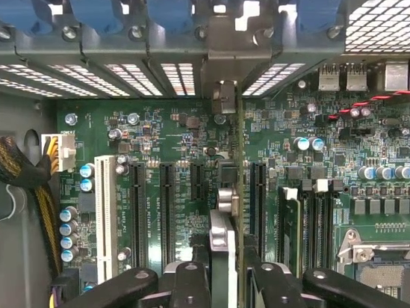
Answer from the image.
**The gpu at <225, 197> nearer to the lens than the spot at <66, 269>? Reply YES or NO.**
YES

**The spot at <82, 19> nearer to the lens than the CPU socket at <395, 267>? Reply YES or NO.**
YES

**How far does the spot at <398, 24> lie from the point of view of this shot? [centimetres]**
Estimated at 12.2 cm.

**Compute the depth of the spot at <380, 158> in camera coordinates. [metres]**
Its depth is about 0.202 m.

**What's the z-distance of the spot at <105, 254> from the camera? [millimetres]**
Roughly 191 mm.

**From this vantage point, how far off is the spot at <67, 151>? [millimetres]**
The depth is 182 mm.

